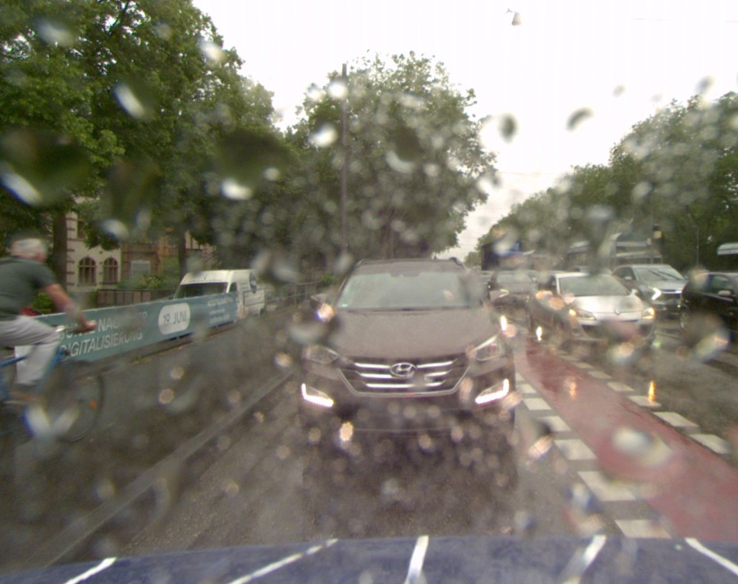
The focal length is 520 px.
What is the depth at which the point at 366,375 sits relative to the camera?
401 cm

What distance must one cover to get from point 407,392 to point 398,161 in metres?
31.6

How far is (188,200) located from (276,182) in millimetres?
5625

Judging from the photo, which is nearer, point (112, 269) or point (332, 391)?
point (332, 391)

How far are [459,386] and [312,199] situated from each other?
42162 millimetres

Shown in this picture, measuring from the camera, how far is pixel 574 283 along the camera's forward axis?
1059cm

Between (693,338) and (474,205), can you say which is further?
(474,205)

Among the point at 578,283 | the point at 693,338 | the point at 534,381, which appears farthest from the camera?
the point at 693,338

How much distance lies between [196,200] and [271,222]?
400 inches

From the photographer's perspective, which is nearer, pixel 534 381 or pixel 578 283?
pixel 534 381

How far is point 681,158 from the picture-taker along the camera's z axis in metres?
47.5

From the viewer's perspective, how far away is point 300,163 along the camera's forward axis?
33.3 meters

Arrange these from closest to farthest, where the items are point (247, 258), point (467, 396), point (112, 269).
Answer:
point (467, 396), point (247, 258), point (112, 269)

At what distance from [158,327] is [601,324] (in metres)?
7.82

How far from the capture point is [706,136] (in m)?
43.8

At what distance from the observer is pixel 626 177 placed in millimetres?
57002

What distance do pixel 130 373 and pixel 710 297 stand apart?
1109cm

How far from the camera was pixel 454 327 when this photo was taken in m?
4.94

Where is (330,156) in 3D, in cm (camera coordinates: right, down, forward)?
(-281, -1094, 4244)

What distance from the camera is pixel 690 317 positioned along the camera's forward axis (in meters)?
11.3

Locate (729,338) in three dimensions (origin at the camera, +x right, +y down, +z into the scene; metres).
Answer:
(7.16, 0.92, 9.65)

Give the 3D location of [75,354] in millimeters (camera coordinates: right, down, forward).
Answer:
(-2316, 493, 4505)

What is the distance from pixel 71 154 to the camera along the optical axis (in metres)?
12.3
